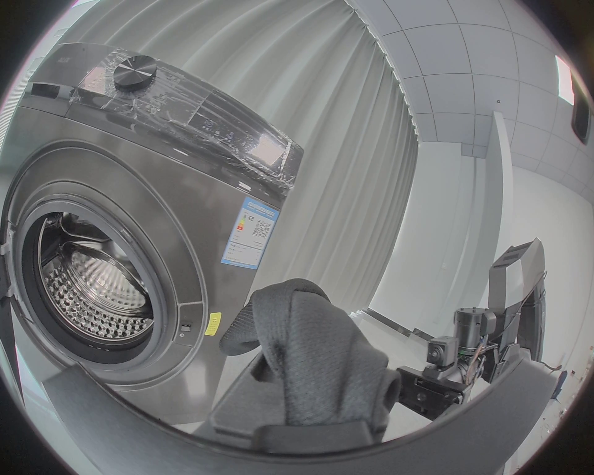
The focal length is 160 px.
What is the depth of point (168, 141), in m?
0.146
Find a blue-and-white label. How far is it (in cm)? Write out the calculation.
Location: (256, 220)
Edge pixels: (238, 266), (262, 203)
Span in the image = √((262 − 238)² + (266 − 203)²) = 67 px
Physical span ≈ 11.0 cm
Depth = focal length × physical span / span in the image = 160 × 11.0 / 67 = 26.3 cm
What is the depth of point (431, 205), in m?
1.872
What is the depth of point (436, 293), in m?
1.645
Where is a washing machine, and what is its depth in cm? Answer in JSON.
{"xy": [149, 263], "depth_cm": 17.4}
